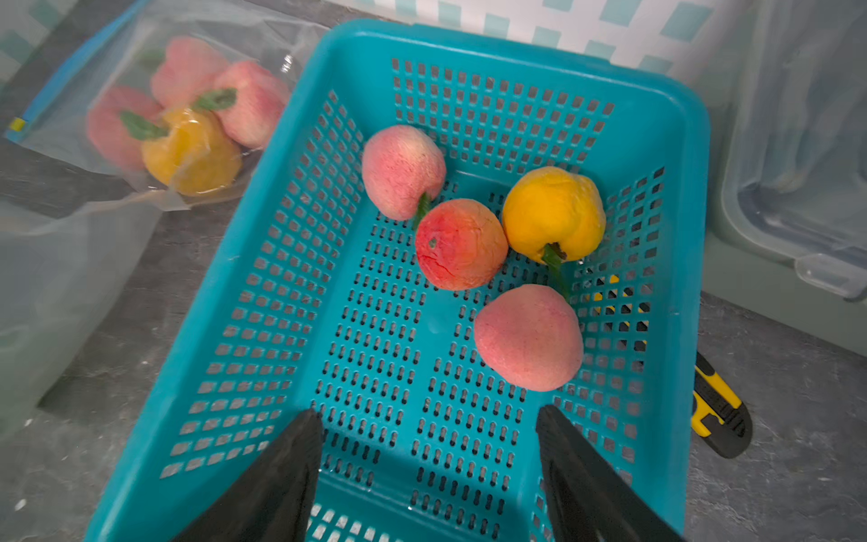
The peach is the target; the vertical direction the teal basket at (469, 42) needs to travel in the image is down.
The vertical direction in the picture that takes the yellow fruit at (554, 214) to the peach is down.
